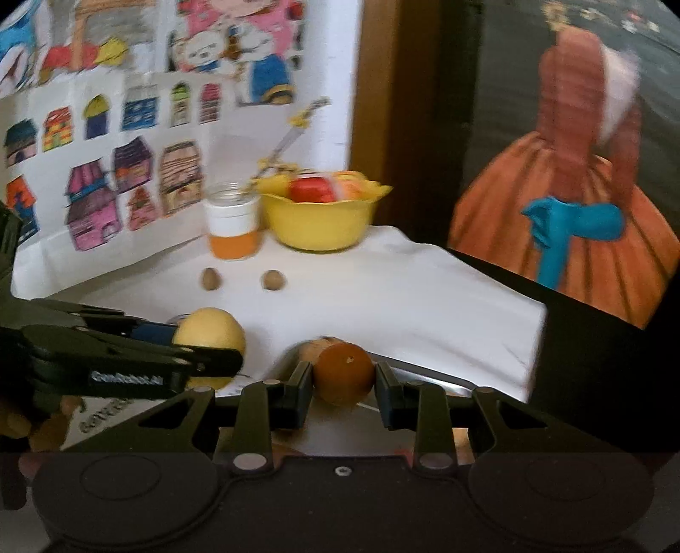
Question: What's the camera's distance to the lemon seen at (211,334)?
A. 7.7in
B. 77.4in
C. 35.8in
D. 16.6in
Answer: A

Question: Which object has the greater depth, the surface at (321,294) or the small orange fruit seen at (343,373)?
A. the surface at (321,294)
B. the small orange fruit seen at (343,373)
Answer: A

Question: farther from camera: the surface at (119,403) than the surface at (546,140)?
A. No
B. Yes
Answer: A

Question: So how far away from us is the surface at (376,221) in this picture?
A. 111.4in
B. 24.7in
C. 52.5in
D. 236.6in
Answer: B

